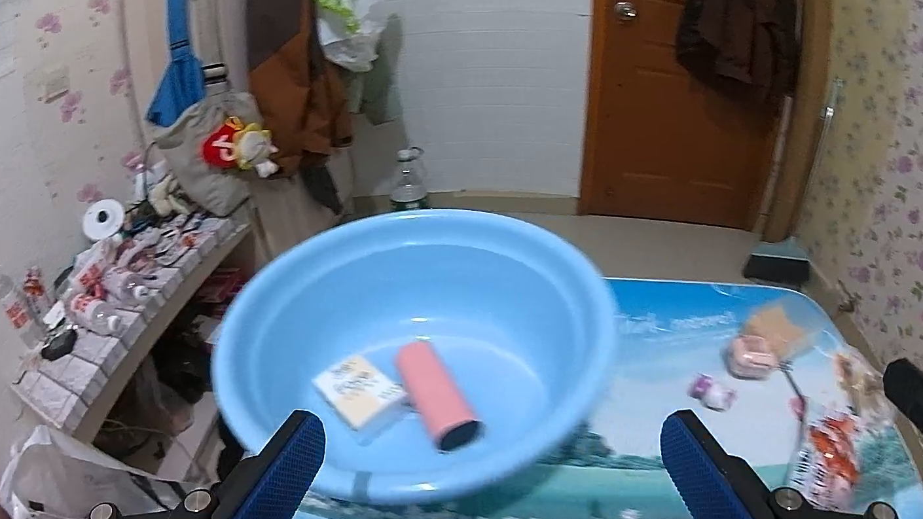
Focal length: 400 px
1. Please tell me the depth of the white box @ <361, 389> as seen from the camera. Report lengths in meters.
0.275 meters from the camera.
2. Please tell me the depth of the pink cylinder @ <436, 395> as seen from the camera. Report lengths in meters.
0.268 meters from the camera.
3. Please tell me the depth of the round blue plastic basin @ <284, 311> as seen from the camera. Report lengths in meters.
0.277 meters from the camera.
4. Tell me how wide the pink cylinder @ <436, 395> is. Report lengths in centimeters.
I'd put it at 3.4 centimeters.
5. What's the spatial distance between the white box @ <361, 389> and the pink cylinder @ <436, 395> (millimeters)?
57 millimeters
